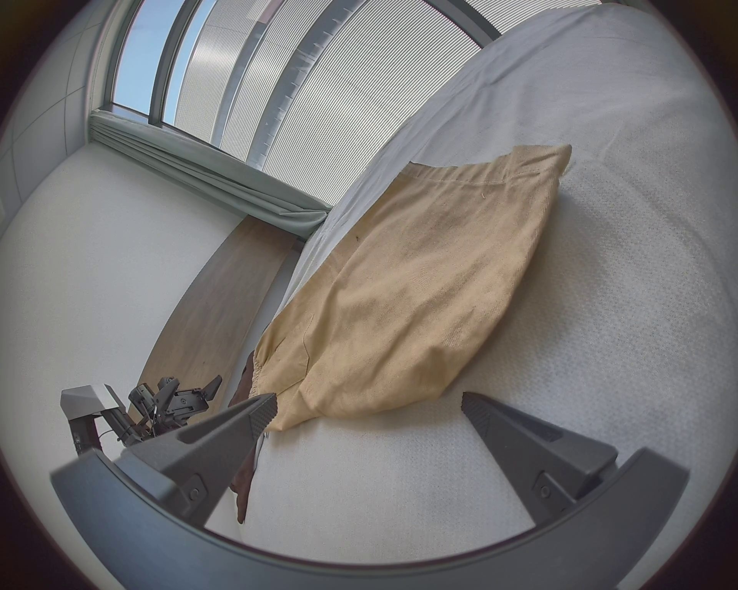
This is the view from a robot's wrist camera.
(1) Has the point at x=454, y=263 got more than 20 cm of space between it and the camera? Answer yes or no.
Solution: No
(2) What depth does the camera see the point at x=288, y=216 at, in cm? Tell me briefly.
Solution: The point at x=288, y=216 sits about 114.1 cm away.
(3) What's the 3D distance the point at x=474, y=433 to the point at x=374, y=239, in cm? Tell me briefly.
Solution: roughly 20.2 cm
